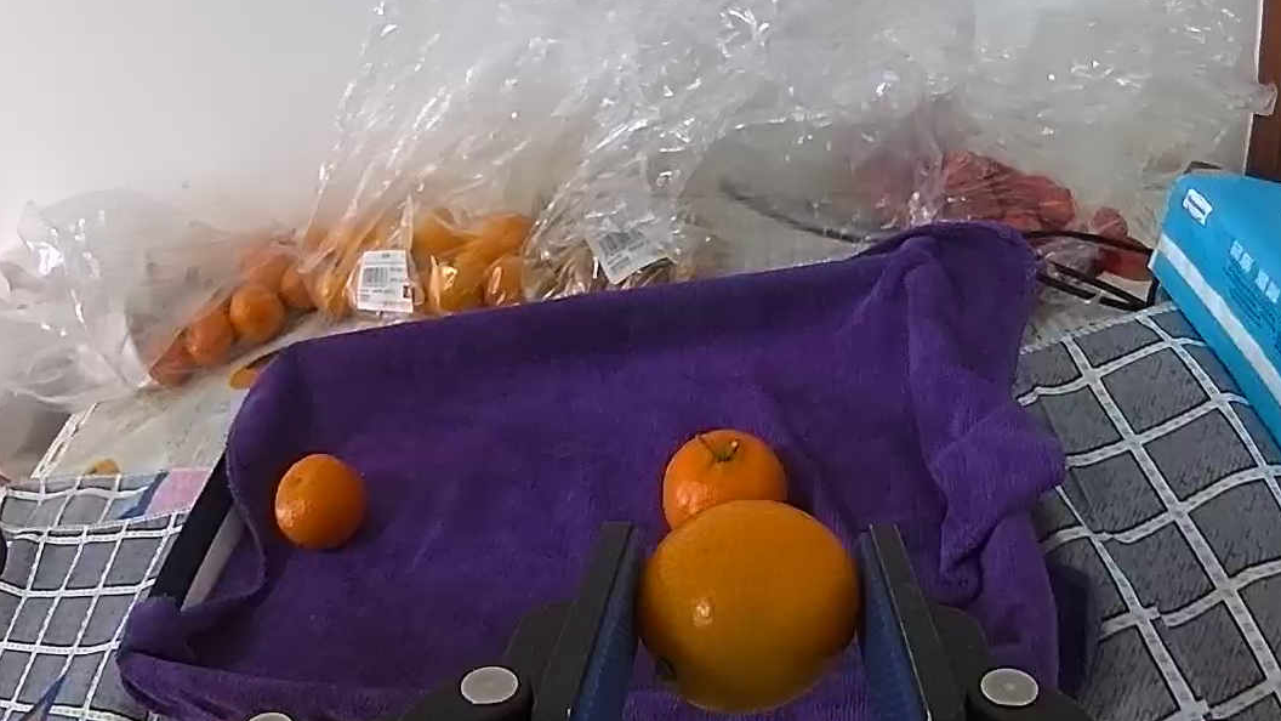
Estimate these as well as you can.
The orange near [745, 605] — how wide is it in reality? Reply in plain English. Probably around 3.2 cm.
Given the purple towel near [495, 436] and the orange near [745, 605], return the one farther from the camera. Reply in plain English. That's the purple towel.
